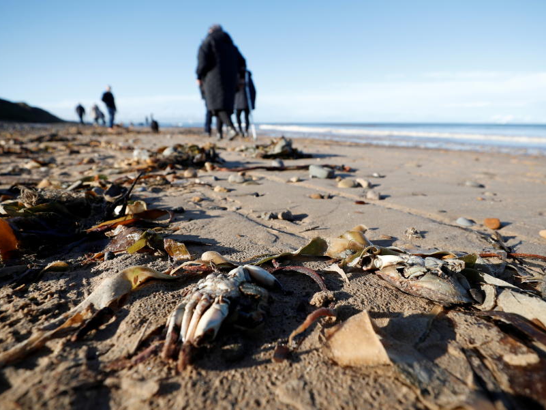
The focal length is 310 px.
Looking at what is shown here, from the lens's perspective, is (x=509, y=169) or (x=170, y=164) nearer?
(x=170, y=164)

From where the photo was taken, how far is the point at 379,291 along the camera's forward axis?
1.20m

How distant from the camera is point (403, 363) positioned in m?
0.82

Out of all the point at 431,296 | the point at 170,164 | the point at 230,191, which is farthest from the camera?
the point at 170,164

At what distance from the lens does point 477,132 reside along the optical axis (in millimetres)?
24061

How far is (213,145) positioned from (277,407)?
4413 mm

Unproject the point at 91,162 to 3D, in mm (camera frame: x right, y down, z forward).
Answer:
(-2779, -658, 4835)

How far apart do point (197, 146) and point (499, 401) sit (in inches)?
183

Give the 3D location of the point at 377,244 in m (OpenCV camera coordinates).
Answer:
(0.62, 0.23, 1.79)

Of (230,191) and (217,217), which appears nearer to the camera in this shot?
(217,217)

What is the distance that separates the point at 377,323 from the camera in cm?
103

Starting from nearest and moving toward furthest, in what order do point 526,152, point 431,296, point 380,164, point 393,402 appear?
point 393,402, point 431,296, point 380,164, point 526,152

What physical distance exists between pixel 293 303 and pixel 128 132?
14834 mm

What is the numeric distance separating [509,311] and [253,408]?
896mm

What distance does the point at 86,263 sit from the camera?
4.78 ft

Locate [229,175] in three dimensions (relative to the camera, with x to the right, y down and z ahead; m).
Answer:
(-0.51, -0.35, 3.64)

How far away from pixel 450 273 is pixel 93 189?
8.96ft

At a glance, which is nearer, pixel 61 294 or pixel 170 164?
pixel 61 294

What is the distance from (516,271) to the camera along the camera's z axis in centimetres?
132

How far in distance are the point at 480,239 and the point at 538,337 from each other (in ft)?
3.61

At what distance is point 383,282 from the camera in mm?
1264

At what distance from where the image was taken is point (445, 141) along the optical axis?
14.3 metres

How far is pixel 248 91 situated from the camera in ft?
31.5
